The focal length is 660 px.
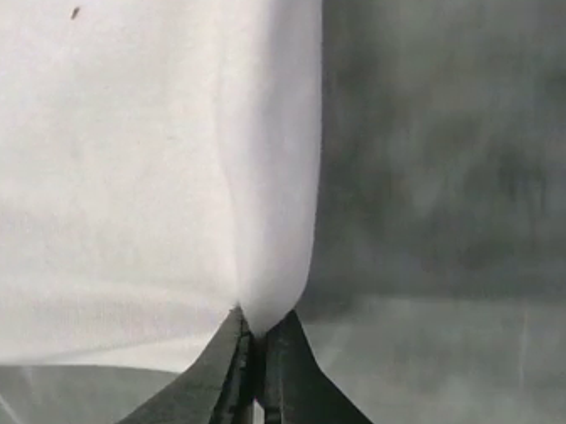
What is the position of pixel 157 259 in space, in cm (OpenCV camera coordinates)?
(-2.8, 1.1, 14.9)

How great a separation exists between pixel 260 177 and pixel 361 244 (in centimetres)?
3.0

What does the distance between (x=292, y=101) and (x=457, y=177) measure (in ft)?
0.118

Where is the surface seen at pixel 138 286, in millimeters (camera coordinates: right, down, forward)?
(-34, 18, 156)

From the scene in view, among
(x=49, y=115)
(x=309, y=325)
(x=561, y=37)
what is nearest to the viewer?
(x=561, y=37)

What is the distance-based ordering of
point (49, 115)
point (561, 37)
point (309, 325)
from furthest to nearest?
1. point (309, 325)
2. point (49, 115)
3. point (561, 37)

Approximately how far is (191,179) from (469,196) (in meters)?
0.055

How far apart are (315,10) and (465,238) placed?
0.058 m

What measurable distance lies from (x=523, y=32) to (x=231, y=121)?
5.2 cm

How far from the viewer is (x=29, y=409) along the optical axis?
0.739 ft

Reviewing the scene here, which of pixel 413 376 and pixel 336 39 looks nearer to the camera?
pixel 336 39

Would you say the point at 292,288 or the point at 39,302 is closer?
the point at 292,288

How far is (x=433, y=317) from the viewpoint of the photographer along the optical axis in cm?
15.5

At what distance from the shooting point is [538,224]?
132 millimetres

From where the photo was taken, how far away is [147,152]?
131 mm

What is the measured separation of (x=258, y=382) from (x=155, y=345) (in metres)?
0.072

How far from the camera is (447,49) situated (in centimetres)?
11.2

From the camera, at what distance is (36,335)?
0.590 feet

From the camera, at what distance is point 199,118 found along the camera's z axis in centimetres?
12.3

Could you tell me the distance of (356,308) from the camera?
0.159 metres

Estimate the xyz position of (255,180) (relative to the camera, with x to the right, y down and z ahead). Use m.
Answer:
(-0.005, -0.006, 0.129)

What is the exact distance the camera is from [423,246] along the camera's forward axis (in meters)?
0.141

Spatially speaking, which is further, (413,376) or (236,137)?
(413,376)
